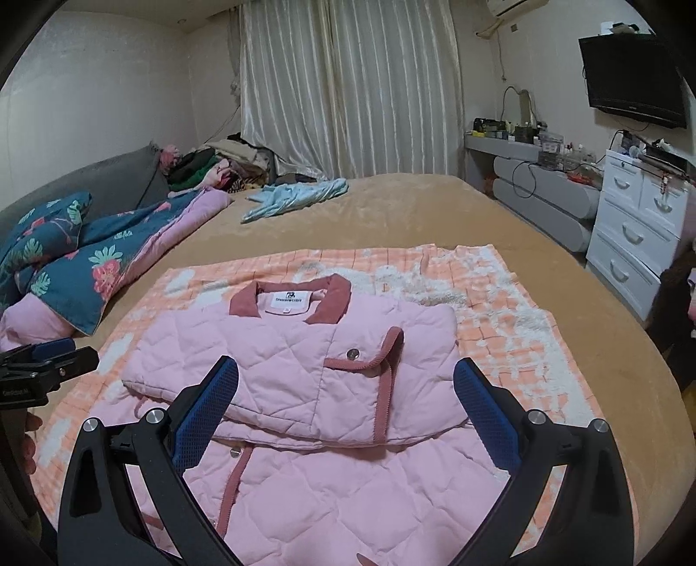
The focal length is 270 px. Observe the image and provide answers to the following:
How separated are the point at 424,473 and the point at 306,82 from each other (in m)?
2.845

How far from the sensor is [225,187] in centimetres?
183.7

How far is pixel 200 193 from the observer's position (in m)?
1.338

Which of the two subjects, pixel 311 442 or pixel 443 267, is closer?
pixel 311 442

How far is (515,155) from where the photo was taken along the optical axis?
5.057ft

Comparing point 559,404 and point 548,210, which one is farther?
point 548,210

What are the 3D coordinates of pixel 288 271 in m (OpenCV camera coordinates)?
(-0.138, -0.035, 0.631)

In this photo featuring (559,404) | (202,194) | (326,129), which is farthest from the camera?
(326,129)

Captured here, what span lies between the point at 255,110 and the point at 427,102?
67.39 inches

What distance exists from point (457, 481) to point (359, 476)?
0.320 ft

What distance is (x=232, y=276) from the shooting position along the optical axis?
2.125 feet

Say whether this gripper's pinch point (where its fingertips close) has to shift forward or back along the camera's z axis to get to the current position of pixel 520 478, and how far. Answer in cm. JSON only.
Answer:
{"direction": "back", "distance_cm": 8.7}

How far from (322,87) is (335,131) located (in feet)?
1.605

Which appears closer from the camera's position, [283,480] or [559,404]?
[283,480]

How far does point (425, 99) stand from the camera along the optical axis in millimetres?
2067

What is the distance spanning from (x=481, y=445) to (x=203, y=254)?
93.9cm

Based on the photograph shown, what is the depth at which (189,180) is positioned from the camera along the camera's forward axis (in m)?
1.704

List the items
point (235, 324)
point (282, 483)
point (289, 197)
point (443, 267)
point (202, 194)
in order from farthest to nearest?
point (202, 194) → point (289, 197) → point (443, 267) → point (235, 324) → point (282, 483)

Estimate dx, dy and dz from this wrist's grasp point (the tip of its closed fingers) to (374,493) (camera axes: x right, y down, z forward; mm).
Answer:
(26, 161, 68)

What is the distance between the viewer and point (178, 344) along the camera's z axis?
0.349m

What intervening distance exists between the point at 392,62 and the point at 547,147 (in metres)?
1.622

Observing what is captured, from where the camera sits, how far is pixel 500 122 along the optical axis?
199.2 cm

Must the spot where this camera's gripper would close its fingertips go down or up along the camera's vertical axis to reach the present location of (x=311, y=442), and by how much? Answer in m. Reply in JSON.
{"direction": "down", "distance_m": 0.127}

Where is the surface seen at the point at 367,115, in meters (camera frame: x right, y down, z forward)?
(0.213, -1.654, 2.205)

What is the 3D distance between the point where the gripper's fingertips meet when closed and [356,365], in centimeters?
15.7

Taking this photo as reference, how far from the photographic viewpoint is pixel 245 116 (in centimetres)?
215.2

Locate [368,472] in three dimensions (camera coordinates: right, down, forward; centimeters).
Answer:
(2.3, 18.7, 22.0)
